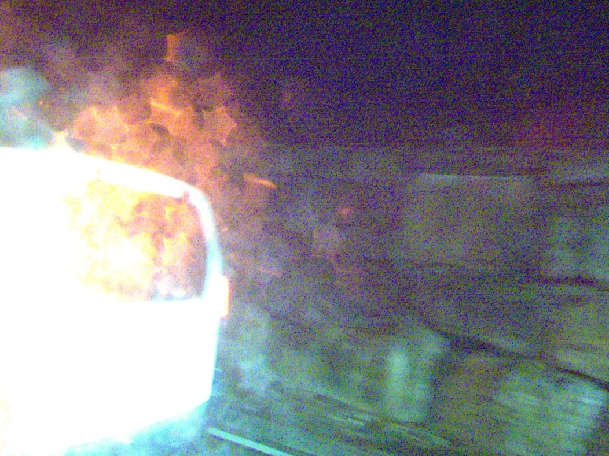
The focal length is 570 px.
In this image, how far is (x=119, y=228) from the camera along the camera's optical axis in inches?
105

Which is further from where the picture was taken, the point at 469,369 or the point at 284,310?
the point at 284,310

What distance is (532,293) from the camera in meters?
4.98

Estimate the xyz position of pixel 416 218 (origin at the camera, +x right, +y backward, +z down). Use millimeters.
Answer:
(1038, -5553, -86)

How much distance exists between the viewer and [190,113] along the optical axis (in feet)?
36.9

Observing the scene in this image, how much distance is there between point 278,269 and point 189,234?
105 inches

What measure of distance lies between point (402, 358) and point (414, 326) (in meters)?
0.31

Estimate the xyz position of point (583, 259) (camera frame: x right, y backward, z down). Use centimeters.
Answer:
(223, -490, 25)

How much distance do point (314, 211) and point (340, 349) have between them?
1393 millimetres

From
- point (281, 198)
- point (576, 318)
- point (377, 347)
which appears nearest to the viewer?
point (576, 318)

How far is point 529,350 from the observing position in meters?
4.94

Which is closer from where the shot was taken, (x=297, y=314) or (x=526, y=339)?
(x=526, y=339)

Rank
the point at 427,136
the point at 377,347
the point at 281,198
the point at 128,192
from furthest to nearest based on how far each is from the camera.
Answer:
the point at 427,136 → the point at 281,198 → the point at 377,347 → the point at 128,192

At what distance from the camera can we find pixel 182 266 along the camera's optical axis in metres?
3.06

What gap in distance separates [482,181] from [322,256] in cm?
161

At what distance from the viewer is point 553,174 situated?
5.18 m

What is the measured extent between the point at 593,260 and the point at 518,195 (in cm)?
81

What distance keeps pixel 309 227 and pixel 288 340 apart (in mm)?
1138

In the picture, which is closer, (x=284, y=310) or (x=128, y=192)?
(x=128, y=192)

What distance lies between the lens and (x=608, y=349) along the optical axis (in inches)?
184

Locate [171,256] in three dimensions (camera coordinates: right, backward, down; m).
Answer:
(-0.71, -2.98, 0.15)

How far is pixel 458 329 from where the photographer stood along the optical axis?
201 inches

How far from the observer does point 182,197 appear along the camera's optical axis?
321 centimetres
